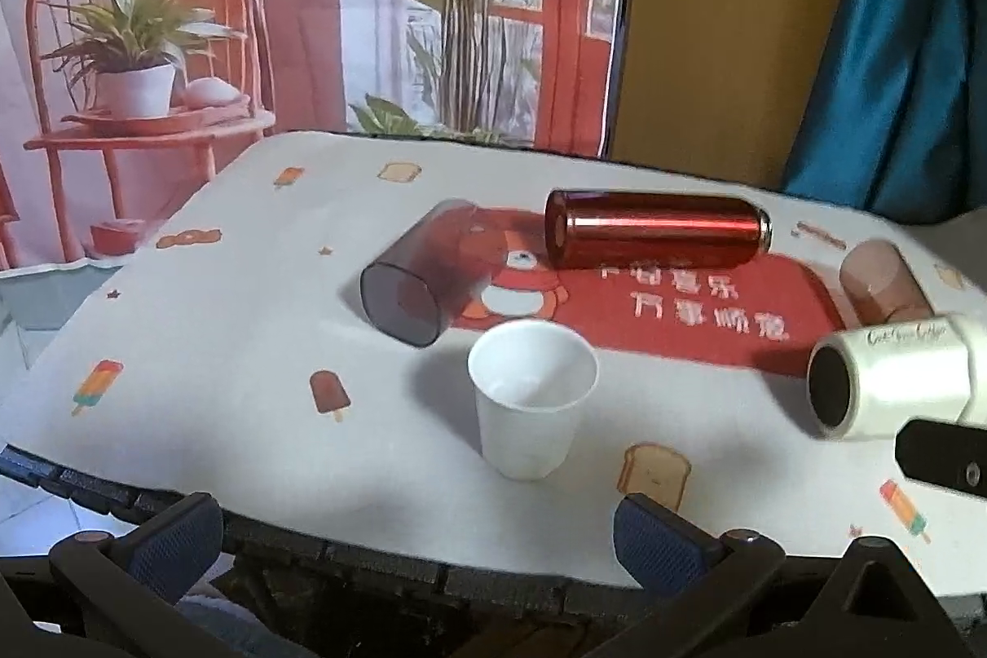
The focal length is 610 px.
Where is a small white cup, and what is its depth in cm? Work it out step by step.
Location: (532, 373)
Opposite edges: (525, 319), (550, 473)
Size in the image = √((550 − 525)² + (473 − 319)²) = 156 px
Actual size ≈ 8.5 cm
Distance = focal length × actual size ÷ size in the image = 610 × 8.5 ÷ 156 = 33.2 cm
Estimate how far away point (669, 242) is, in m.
0.458
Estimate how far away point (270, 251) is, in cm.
50.2
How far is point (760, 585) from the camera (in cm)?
7.8
